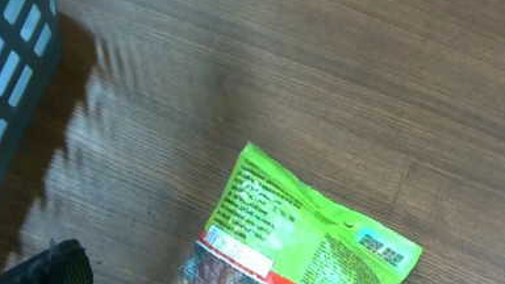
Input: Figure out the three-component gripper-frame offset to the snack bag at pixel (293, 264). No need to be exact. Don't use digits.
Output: Left by six millimetres, then down by one hundred thirty-three millimetres, then forward by one hundred twenty-nine millimetres.
